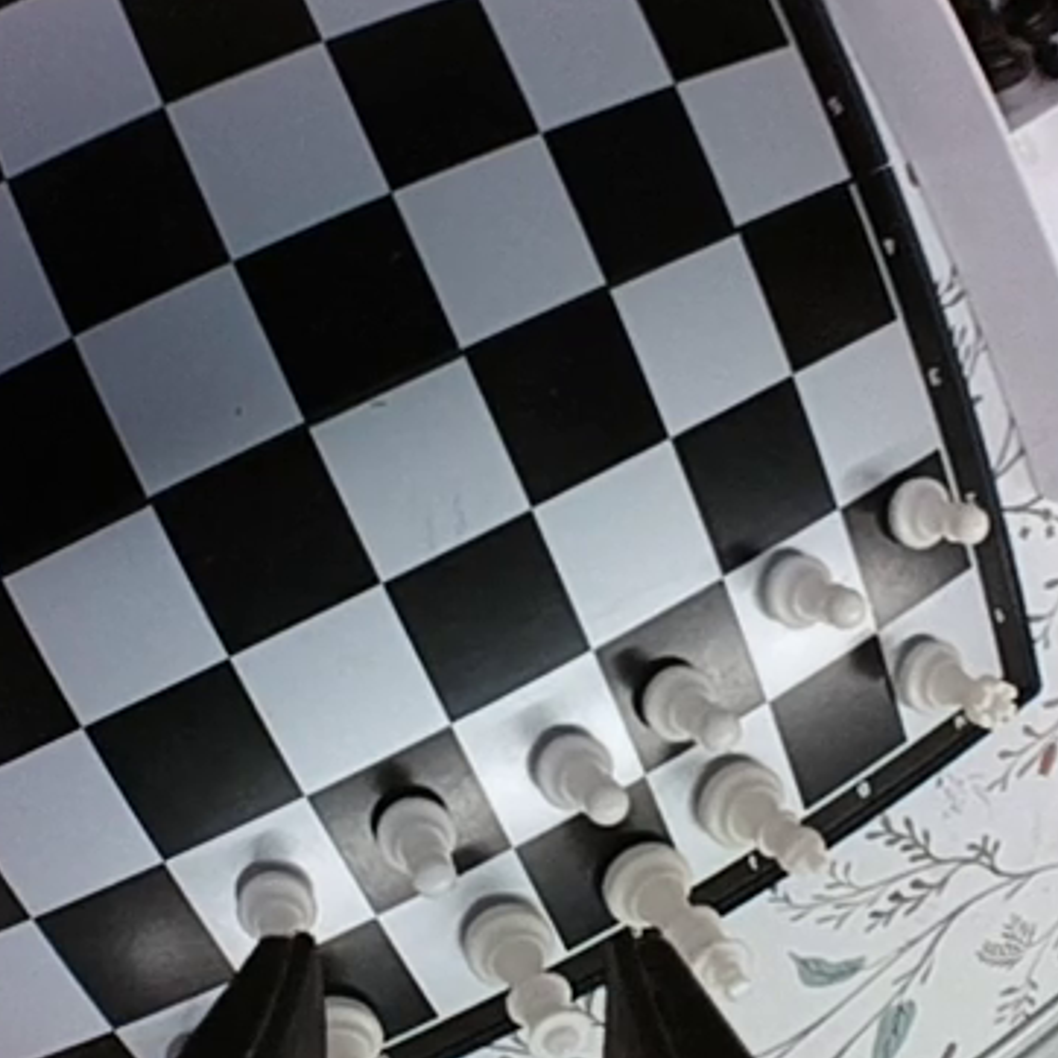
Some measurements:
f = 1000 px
With the gripper opened to 3cm, will the white pawn seen at (571,767) fit between the fingers?
1: No
2: Yes
2
Find the depth of the white pawn seen at (571,767).
1: 19cm
2: 76cm
3: 38cm
1
Tell me the distance between the camera and the white plastic chessman seen at (650,881).
1: 10cm
2: 19cm
2
what depth is the board at
1: 32cm
2: 9cm
3: 17cm
4: 5cm
3
